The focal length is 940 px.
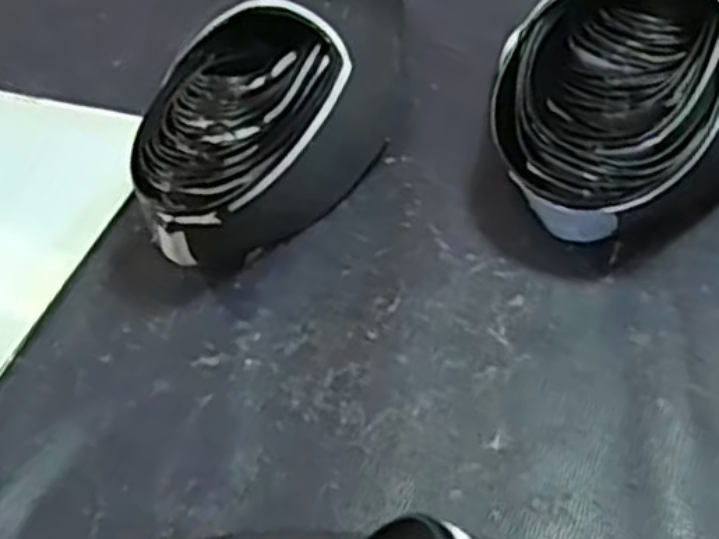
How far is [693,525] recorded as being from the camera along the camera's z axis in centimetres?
39.3

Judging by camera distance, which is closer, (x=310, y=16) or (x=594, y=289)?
(x=594, y=289)

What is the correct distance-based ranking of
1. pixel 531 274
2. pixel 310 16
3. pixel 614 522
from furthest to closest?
pixel 310 16 > pixel 531 274 > pixel 614 522

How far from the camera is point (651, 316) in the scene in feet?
1.52

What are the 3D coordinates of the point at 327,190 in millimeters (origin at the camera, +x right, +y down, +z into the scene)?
(-18, -45, 534)

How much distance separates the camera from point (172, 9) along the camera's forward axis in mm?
694

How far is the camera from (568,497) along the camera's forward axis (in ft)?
1.33

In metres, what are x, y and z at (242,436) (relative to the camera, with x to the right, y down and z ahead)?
(-0.054, 0.077, 0.442)

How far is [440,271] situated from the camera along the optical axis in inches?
19.45

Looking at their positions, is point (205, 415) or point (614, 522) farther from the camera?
point (205, 415)

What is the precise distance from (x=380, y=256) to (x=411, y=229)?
0.088 ft

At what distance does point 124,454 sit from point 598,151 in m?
0.27

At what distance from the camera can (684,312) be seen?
46.3cm

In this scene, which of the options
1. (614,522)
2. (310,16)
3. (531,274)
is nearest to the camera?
(614,522)

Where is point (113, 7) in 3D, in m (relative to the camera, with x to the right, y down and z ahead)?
(-0.186, -0.198, 0.696)

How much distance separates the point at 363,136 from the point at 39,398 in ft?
0.75

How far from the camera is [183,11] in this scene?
27.35 inches

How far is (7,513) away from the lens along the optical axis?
0.43 m

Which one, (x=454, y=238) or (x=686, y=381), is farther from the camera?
(x=454, y=238)

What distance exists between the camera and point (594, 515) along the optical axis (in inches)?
15.78

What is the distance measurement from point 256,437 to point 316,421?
29 millimetres

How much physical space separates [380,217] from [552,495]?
0.616ft

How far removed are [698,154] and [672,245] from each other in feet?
0.19
